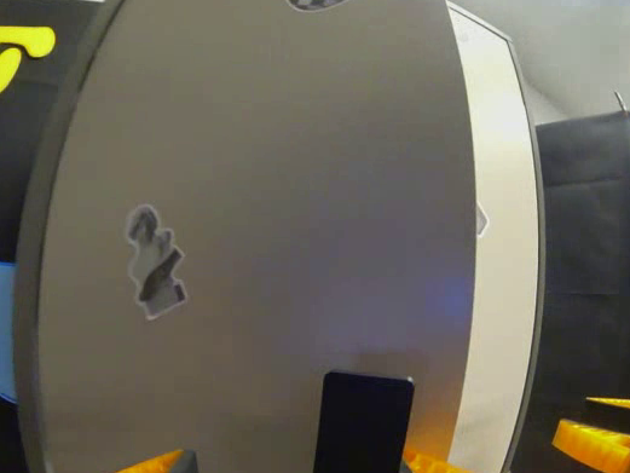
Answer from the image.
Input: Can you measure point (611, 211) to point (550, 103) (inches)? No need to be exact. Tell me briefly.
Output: Somewhere around 92in.
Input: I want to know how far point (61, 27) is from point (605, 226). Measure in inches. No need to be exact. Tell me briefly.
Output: roughly 65in
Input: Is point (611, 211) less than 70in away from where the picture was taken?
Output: Yes
